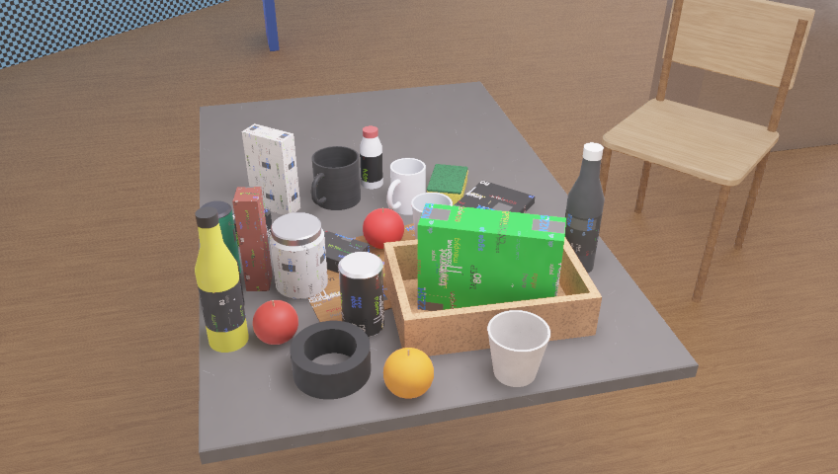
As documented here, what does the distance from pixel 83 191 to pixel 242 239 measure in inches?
82.39

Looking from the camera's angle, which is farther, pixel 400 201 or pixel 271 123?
pixel 271 123

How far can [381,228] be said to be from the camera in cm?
133.1

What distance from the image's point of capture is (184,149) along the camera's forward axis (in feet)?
10.874

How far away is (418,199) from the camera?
1.327m

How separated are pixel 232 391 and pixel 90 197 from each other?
2185 mm

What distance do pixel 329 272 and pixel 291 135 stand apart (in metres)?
0.270

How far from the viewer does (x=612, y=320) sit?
121.9cm

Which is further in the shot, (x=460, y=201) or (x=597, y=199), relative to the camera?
(x=460, y=201)

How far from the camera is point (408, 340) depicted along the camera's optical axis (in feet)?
3.673

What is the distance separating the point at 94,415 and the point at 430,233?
1.358 m

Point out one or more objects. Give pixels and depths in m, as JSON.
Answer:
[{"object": "cup", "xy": [517, 336], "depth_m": 1.127}, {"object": "mug", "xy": [405, 184], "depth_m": 1.438}]

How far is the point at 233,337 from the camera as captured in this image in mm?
1142

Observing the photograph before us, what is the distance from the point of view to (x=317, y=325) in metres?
1.132

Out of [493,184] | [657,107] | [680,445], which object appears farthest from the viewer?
[657,107]

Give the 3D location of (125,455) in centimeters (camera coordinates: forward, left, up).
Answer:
(193.8, 74.5, -55.5)

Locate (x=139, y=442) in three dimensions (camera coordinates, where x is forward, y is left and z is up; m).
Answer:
(1.972, 0.720, -0.531)

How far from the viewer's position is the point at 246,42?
440.8 centimetres
